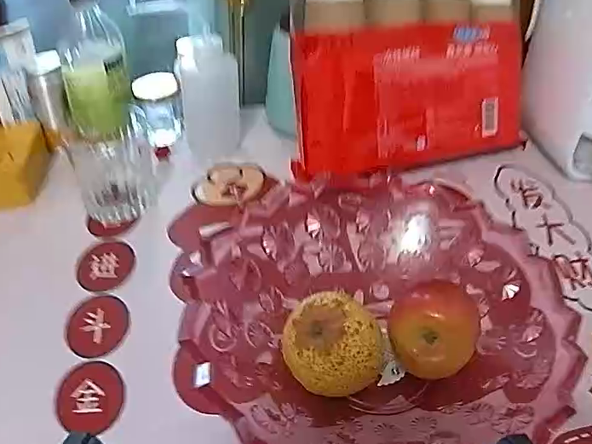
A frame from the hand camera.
Question: Which vertical edge of the frame is the closest one to the red apple, left or right?
Answer: right

Question: If x were measured leftward from the right edge, which of the red apple and the image centre would have the higher x, the centre or the object?
Answer: the centre

